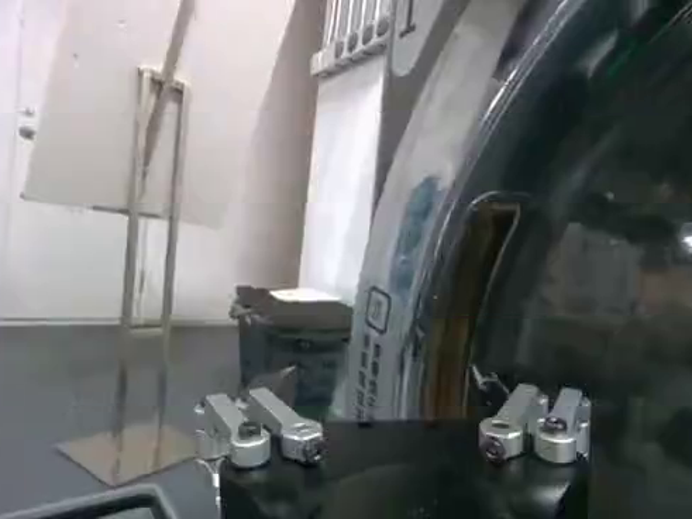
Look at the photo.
> In this picture, how far from the camera is the spot at (x=120, y=169)? Round it. Don't use digits.
one hundred thirty-two centimetres
> how far away is the spot at (x=176, y=464) from the camera in this shot
Round it. Don't use digits.
one hundred twenty-five centimetres
> Find the depth of the spot at (x=227, y=167). Round it. Don't use digits.
one hundred forty-eight centimetres
> Can you see whether the spot at (x=55, y=119) or the spot at (x=221, y=57) is farther from the camera?
the spot at (x=221, y=57)
> Estimate how far from the lens the spot at (x=168, y=86) is. Round it. Don't use digits.
one hundred thirty-four centimetres
> Distance from camera to the spot at (x=159, y=50): does it exceed 200 centimetres?
no
> How far is the spot at (x=55, y=119) located from the spot at (x=168, y=86)? Round it. Don't use digits.
thirty centimetres
